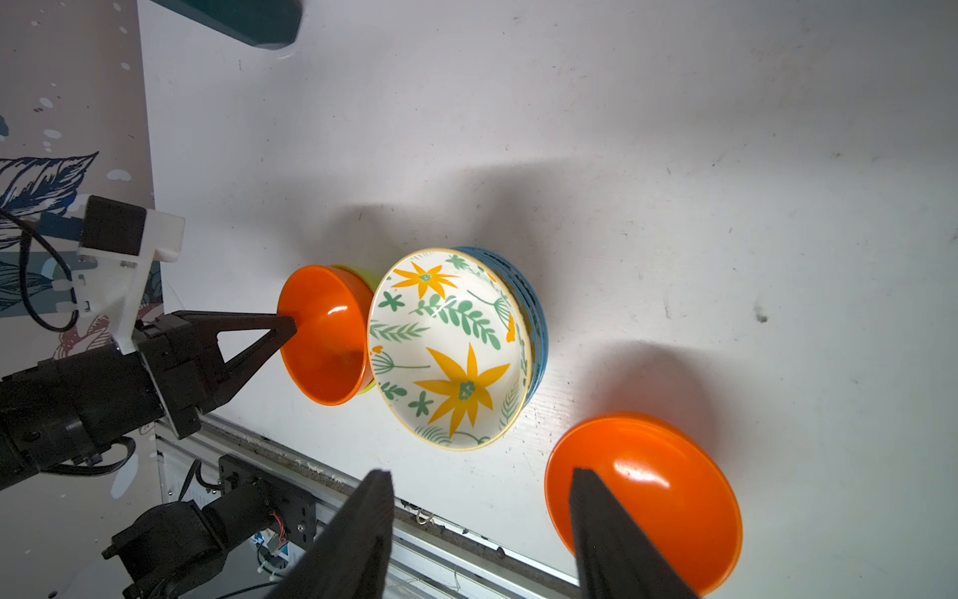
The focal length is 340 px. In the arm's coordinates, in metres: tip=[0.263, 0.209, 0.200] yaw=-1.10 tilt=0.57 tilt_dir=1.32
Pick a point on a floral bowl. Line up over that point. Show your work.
Floral bowl: at (447, 331)
Spot straight below the gripper: (584, 344)
Offset right in the picture: about -0.098 m
Offset up in the picture: about 0.008 m
Picture right, in the arm's axes = (cos(yaw), sin(yaw)) = (cos(-1.10), sin(-1.10)) = (0.454, -0.891)
Picture up, in the arm's axes = (-sin(yaw), cos(yaw)) = (0.891, 0.454)
Move = offset right * picture right + offset up * picture up = -0.098 * (0.454, -0.891) + 0.008 * (0.891, 0.454) = (-0.037, 0.091) m
New position = tip + move = (0.263, 0.209) + (-0.037, 0.091) = (0.226, 0.300) m
Length of the move = sqrt((-0.037)^2 + 0.091^2) = 0.098 m
Lined up to begin with (within 0.02 m)? 0.098 >= 0.02, so no
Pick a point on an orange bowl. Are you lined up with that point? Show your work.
Orange bowl: at (660, 475)
Spot straight below the gripper: (584, 344)
Offset right in the picture: about 0.057 m
Offset up in the picture: about -0.078 m
Picture right, in the arm's axes = (cos(yaw), sin(yaw)) = (cos(-1.10), sin(-1.10)) = (0.454, -0.891)
Picture up, in the arm's axes = (-sin(yaw), cos(yaw)) = (0.891, 0.454)
Move = offset right * picture right + offset up * picture up = 0.057 * (0.454, -0.891) + (-0.078) * (0.891, 0.454) = (-0.044, -0.086) m
New position = tip + move = (0.263, 0.209) + (-0.044, -0.086) = (0.219, 0.123) m
Length of the move = sqrt((-0.044)^2 + (-0.086)^2) = 0.097 m
Lined up (within 0.02 m)? 0.097 >= 0.02, so no
